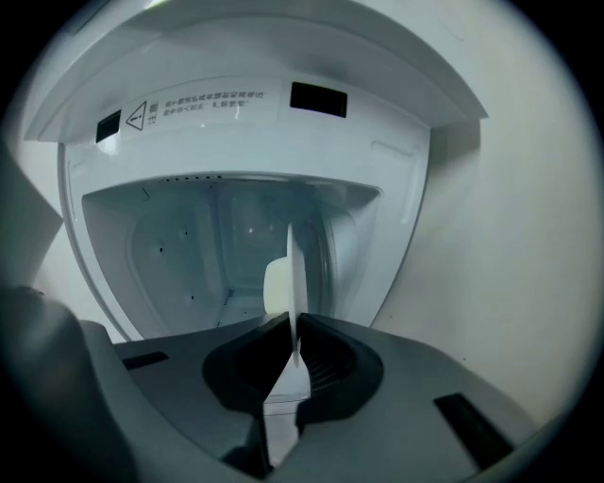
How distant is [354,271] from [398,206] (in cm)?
5.2

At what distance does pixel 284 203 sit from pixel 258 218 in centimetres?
6.7

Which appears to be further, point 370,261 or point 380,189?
point 370,261

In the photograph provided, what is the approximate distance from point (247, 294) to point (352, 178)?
1.271 ft

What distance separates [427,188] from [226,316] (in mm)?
399

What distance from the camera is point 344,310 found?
0.356 feet

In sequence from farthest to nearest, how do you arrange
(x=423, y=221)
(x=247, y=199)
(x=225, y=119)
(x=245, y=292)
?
1. (x=245, y=292)
2. (x=247, y=199)
3. (x=423, y=221)
4. (x=225, y=119)

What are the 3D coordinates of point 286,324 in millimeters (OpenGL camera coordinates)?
(-12, -61, -96)

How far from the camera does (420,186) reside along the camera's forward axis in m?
0.066

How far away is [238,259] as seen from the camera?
1.102ft

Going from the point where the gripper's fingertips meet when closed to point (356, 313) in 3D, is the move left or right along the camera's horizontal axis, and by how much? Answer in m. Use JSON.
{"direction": "right", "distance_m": 0.050}

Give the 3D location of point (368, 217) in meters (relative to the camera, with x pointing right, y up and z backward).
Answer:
(0.039, 0.014, -0.078)

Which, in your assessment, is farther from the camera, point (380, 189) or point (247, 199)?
point (247, 199)

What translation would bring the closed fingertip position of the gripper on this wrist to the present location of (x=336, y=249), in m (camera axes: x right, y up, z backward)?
(0.035, 0.046, -0.010)

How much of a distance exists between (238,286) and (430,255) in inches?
16.13

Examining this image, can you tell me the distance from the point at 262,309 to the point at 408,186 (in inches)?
14.54

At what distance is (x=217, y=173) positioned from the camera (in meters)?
0.048

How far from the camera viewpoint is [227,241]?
12.21 inches

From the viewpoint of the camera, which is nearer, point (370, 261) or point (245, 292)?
point (370, 261)

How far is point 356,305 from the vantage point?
0.327ft

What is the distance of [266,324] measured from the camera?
3.31 inches

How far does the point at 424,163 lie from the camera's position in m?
0.059

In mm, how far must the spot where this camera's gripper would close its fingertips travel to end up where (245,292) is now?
308

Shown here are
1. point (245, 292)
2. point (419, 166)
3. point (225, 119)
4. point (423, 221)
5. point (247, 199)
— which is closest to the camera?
point (225, 119)

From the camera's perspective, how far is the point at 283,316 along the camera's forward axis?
9.8 centimetres

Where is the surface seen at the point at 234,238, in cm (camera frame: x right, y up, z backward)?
(-15.7, 0.8, -31.2)

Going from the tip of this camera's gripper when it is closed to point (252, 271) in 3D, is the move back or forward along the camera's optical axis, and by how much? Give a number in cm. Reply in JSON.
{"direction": "forward", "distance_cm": 24.9}
